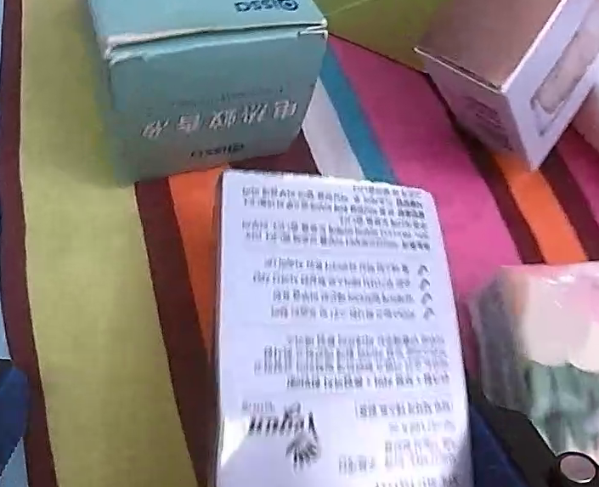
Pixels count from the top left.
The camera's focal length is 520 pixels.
distance camera the point at pixel (588, 348)
=> 10.6 centimeters
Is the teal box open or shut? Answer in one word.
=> Shut
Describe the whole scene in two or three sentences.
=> Several small packages sit on a cloth with bright stripes in colours such as green, orange, pink and brown. A white box covered in upside-down printed text is in the front, with a teal box behind it and a pale pinkish box at the upper right. A shiny pack with pink and green on it is at the right edge, and dark parts of the gripper show at the bottom.
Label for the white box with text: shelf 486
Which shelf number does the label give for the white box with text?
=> The label gives shelf 486.
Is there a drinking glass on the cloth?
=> No, there isn't one.
